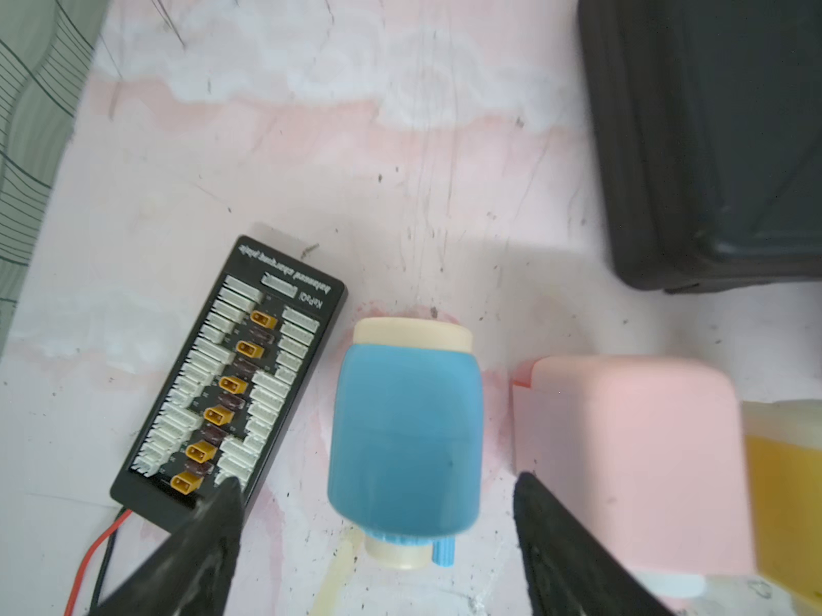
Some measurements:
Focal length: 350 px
What do the fingertips have to move, sideways, up/down and forward/back, to reach the blue sharpener in centimeters?
=> right by 0.8cm, then up by 0.1cm, then forward by 1.8cm
